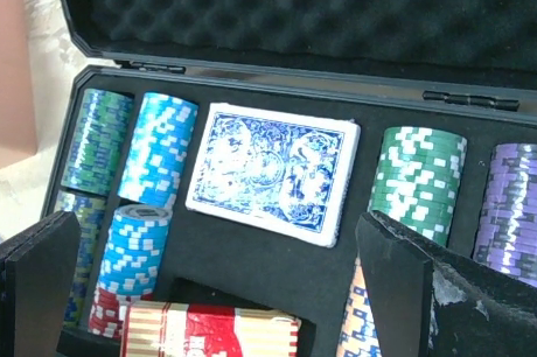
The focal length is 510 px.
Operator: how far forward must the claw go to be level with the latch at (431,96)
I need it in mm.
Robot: Approximately 104 mm.
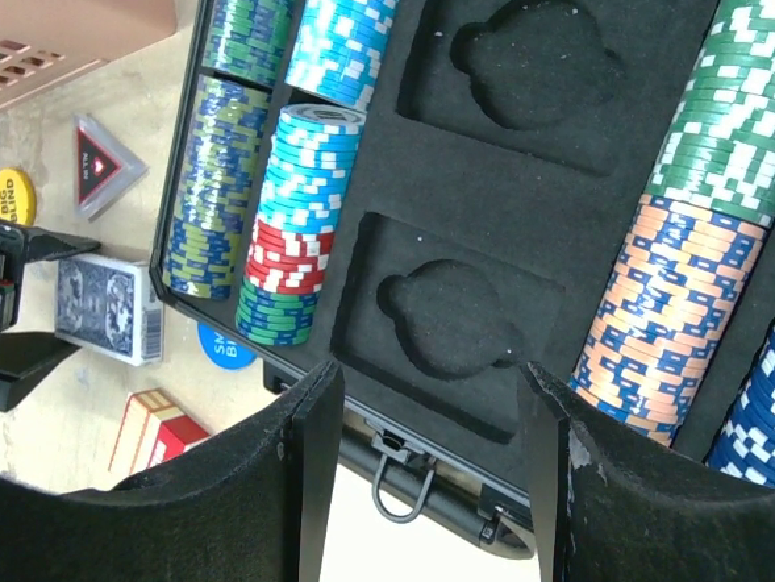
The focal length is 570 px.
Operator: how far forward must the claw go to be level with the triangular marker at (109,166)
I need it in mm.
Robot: Approximately 226 mm.
